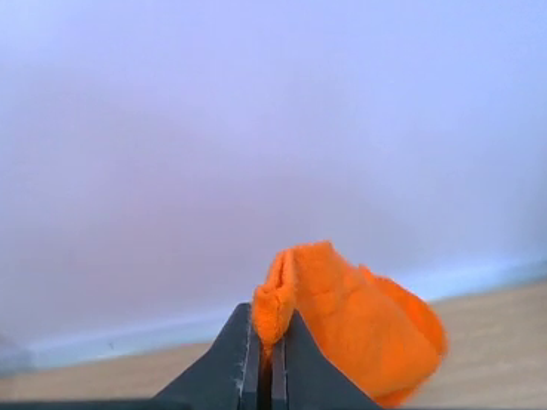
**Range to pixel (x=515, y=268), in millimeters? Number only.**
729

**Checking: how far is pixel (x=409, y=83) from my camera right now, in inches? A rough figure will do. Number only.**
21

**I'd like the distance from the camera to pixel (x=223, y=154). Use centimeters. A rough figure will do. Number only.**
57

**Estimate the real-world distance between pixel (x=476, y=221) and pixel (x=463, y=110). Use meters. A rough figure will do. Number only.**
0.17

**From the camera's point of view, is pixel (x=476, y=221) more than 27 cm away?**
yes

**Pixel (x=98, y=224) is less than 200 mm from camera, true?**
no

